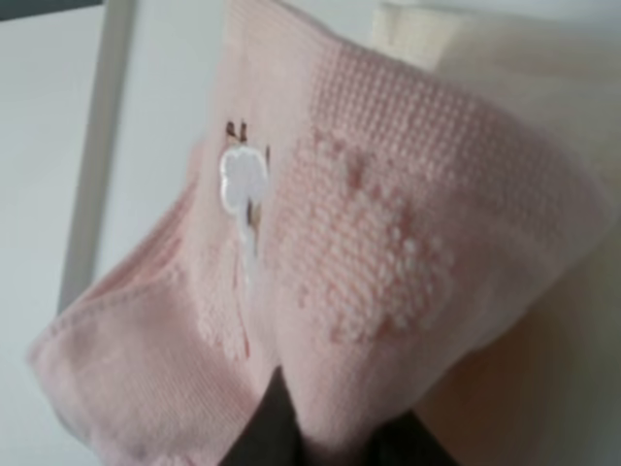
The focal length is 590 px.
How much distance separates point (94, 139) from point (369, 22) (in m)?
0.178

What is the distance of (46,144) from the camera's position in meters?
0.357

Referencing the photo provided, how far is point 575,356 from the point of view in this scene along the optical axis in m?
0.169

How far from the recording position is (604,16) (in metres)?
0.171

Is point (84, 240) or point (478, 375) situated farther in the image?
point (84, 240)

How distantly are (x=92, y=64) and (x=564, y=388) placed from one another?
280 millimetres

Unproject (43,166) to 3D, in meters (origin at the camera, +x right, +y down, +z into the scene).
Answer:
(-0.163, -0.041, 0.360)

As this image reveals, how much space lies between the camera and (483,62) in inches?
7.31

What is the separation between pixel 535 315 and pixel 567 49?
7.8 cm

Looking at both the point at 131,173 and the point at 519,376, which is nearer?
the point at 519,376

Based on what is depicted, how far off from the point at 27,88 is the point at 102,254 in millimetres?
126

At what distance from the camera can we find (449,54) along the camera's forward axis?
0.631 ft

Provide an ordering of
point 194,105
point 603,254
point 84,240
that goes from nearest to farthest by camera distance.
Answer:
1. point 603,254
2. point 194,105
3. point 84,240

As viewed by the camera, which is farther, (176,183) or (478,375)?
(176,183)

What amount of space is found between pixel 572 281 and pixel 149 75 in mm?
220

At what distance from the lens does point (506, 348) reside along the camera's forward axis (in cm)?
18.1

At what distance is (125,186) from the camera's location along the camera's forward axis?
308mm

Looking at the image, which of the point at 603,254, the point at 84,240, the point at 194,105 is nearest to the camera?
the point at 603,254

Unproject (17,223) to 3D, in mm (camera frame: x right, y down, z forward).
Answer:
(-187, -7, 378)

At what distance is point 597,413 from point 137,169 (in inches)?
9.13

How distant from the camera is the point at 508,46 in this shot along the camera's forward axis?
7.20 inches

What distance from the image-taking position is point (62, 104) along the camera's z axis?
1.125ft

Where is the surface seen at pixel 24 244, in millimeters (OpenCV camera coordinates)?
(-180, 6, 373)
